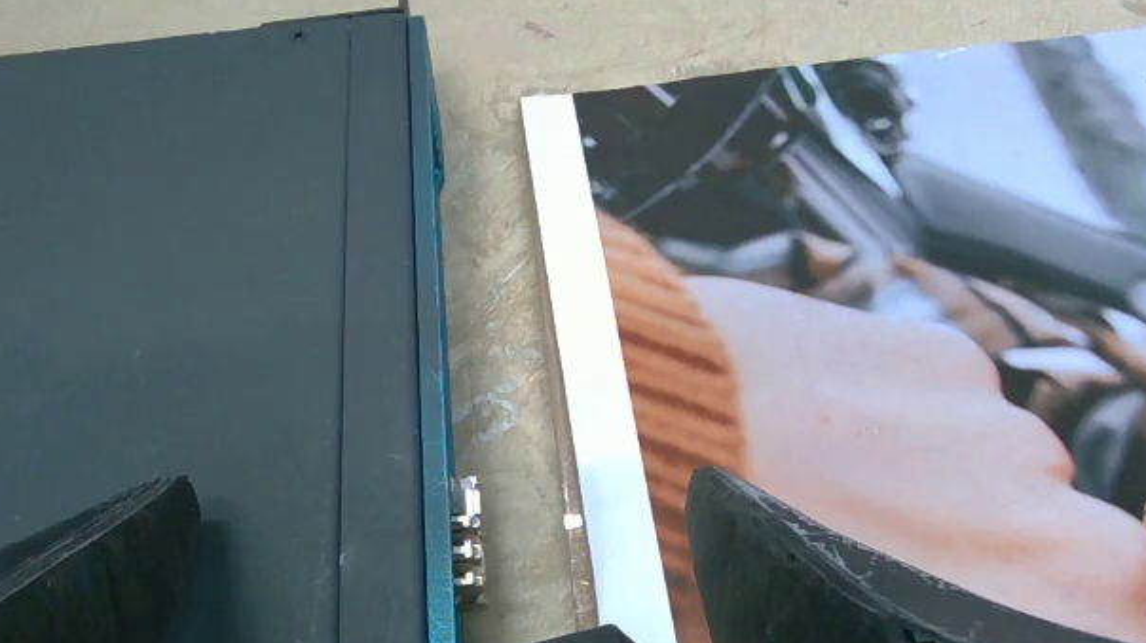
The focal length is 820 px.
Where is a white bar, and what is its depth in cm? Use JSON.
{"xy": [628, 581], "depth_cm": 18.0}
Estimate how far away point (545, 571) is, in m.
0.19
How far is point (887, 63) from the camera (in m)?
0.25
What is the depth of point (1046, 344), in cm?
20.1
